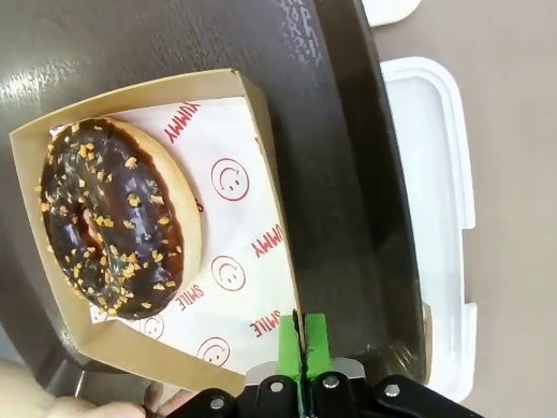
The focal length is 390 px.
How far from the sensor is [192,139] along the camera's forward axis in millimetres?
145

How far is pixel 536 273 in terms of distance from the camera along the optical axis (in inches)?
15.71

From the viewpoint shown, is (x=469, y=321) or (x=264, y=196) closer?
(x=264, y=196)

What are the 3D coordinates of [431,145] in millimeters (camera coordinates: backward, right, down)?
(-371, 156, -65)

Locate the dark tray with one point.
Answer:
(142,16)

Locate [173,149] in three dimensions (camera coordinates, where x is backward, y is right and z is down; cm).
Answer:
(-14.8, -4.1, -2.3)

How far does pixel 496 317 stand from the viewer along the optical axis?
0.428m

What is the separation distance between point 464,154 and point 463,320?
0.200 m

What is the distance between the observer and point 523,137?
1.154ft

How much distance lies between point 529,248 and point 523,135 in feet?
0.442

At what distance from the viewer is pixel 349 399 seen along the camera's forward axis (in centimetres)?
9.2

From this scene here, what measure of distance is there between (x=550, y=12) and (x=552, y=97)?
9.3cm

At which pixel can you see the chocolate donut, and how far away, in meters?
[120,220], 0.136 meters

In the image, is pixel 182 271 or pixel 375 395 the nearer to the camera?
pixel 375 395

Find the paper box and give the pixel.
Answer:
(253, 123)

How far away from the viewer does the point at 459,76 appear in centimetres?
34.6

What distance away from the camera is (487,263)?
408 mm

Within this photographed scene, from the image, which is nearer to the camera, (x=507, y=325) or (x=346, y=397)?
(x=346, y=397)

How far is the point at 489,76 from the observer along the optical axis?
0.339 meters

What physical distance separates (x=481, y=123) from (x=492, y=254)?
152 millimetres
